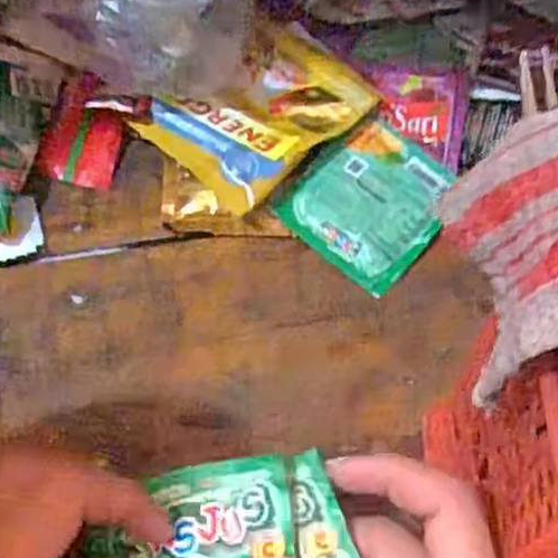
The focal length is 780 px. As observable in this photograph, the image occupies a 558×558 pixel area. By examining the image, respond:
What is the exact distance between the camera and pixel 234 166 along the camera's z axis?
386mm

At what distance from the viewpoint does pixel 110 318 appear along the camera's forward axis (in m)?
0.371

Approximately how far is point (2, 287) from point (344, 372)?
0.555 feet

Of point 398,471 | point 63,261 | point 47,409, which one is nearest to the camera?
point 398,471

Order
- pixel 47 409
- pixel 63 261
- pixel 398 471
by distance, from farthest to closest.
pixel 63 261, pixel 47 409, pixel 398 471

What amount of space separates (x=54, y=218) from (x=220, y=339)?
4.32 inches

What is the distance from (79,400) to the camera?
0.343 meters

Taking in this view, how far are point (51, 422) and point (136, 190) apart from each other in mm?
135

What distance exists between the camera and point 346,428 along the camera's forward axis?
1.119ft

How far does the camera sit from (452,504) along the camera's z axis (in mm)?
251

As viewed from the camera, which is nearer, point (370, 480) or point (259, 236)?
point (370, 480)

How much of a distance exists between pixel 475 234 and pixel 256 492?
121 millimetres

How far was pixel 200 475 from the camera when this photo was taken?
11.05 inches

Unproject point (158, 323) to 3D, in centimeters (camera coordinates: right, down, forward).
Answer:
(-5.7, 2.1, 37.1)

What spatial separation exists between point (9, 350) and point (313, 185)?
0.556 feet

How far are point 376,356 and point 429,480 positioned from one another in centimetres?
10.6

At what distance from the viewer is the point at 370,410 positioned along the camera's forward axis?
1.130 ft

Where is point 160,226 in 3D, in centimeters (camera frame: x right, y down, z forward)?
(-6.0, -2.7, 39.8)

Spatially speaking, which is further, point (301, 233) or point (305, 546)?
point (301, 233)

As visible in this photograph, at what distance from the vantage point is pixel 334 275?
0.387m

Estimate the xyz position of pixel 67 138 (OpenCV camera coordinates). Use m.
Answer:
(-0.113, -0.075, 0.419)

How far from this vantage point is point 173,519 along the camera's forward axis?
27.7cm

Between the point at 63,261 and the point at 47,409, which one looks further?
the point at 63,261
